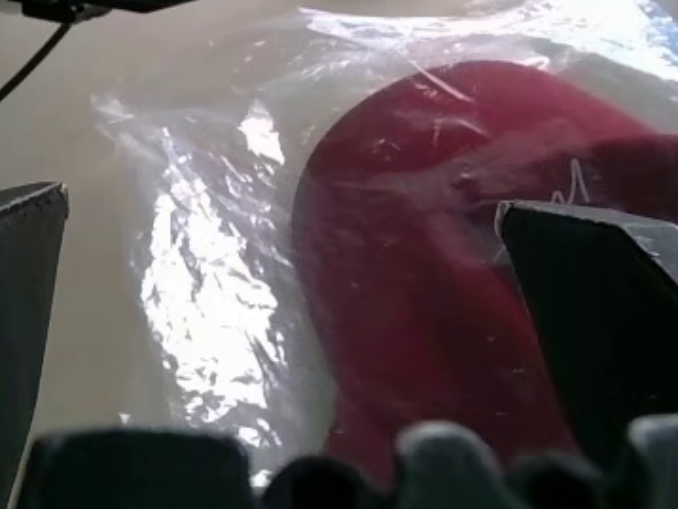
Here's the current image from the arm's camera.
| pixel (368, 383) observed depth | 0.228 m |
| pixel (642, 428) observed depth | 0.058 m |
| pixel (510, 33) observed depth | 0.370 m |
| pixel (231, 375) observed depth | 0.250 m |
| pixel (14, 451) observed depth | 0.074 m |
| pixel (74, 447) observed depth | 0.051 m |
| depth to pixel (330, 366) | 0.240 m |
